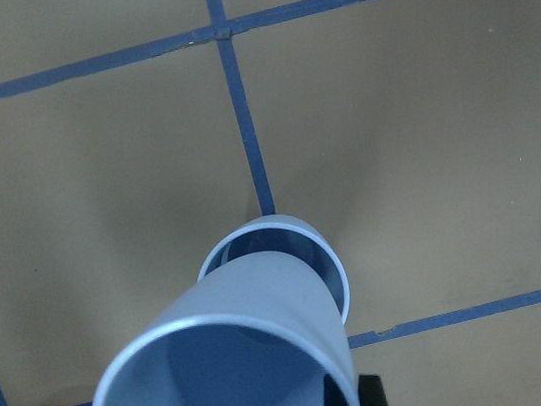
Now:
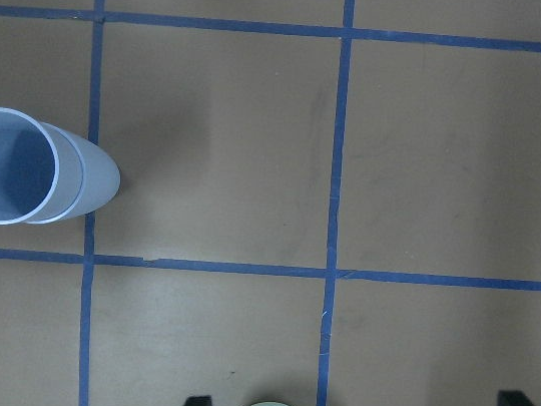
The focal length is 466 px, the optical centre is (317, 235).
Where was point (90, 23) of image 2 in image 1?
[213, 44]
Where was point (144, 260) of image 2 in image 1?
[377, 333]
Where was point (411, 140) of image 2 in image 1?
out of view
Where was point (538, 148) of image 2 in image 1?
out of view
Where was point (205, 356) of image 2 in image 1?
out of view
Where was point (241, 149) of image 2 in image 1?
[467, 151]
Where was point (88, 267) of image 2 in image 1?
hidden
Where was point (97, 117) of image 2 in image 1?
[262, 171]
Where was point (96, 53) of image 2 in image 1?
[234, 84]
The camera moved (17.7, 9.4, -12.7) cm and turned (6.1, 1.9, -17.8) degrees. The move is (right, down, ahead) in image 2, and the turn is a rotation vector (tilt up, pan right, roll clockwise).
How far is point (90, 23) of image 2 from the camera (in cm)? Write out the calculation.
In image 1: (213, 44)
Lens distortion: small
With the camera's turn undone = (213, 44) rotated by (-6.1, -1.9, 17.8) degrees = (255, 74)
Parallax in x = 255 - 90 = 165 px
Pixels from centre = 255 - 317 = -62 px
Depth = (focal length · move right - pixels from centre · move ahead) / parallax = (466 · 17.7 - (-62) · (-12.7)) / 165 = (8248.2 - 787.4) / 165 = 7460.8 / 165 = 45.2 cm
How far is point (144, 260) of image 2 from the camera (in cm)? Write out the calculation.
In image 1: (377, 333)
Lens distortion: small
With the camera's turn undone = (377, 333) rotated by (-6.1, -1.9, 17.8) degrees = (322, 397)
Parallax in x = 322 - 144 = 178 px
Pixels from centre = 322 - 317 = 5 px
Depth = (focal length · move right - pixels from centre · move ahead) / parallax = (466 · 17.7 - 5 · (-12.7)) / 178 = (8248.2 - (-63.5)) / 178 = 8311.7 / 178 = 46.7 cm
